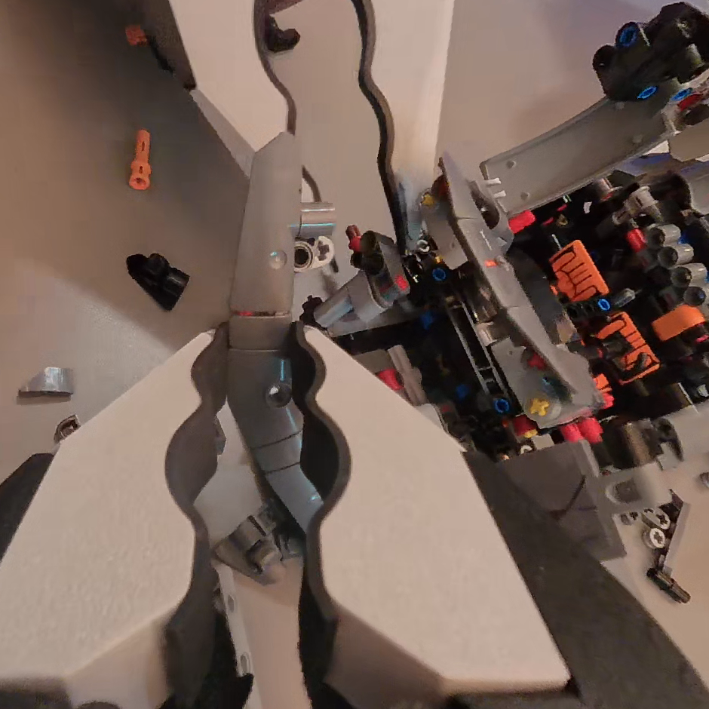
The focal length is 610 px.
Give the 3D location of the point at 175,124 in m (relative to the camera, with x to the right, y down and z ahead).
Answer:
(-0.073, -0.090, 0.238)

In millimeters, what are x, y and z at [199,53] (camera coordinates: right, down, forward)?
(-42, -79, 160)

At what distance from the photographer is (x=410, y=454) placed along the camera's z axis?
0.313 feet

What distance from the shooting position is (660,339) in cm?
24.0

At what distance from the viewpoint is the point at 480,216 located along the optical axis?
175 millimetres

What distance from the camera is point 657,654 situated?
70 millimetres

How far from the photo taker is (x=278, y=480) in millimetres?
150

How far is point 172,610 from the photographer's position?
2.57 inches

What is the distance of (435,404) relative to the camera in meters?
0.21

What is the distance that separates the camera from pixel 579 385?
16.7 centimetres

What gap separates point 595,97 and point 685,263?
0.19m

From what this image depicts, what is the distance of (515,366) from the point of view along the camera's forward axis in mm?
180

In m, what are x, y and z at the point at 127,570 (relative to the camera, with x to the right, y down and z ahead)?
(-0.028, 0.027, 0.070)
